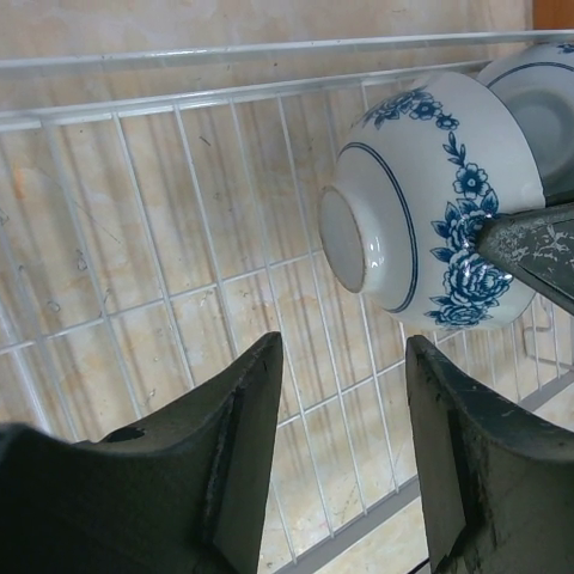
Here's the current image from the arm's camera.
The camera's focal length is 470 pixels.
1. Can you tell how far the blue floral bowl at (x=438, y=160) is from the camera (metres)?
0.159 metres
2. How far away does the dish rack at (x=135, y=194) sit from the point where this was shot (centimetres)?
24.2 centimetres
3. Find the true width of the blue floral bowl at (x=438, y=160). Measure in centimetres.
8.6 centimetres
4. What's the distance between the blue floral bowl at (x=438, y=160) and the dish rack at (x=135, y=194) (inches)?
6.4 inches
